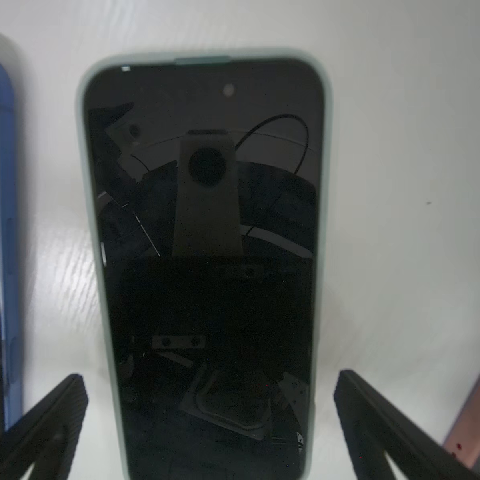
How far ahead along the tool axis is the green-cased phone from the TCP?
Answer: 1.5 centimeters.
Shift the hand to face the green-cased phone: how much over and up or down?
Answer: 0.3 centimeters left, 4.4 centimeters up.
